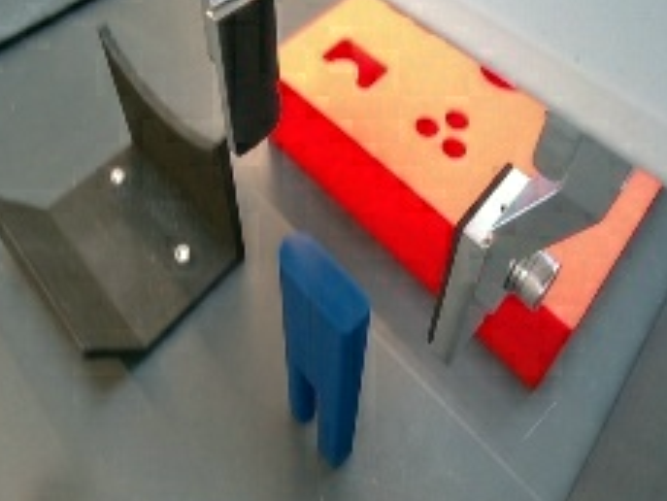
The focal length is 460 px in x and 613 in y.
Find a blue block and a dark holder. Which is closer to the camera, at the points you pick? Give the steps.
Blue block: pixel (324, 316), depth ≈ 16.0 cm
Dark holder: pixel (120, 257), depth ≈ 28.9 cm
Compare the depths: 16.0 < 28.9
Answer: blue block
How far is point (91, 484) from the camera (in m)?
0.23
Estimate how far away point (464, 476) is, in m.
0.24
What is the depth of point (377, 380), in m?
0.26
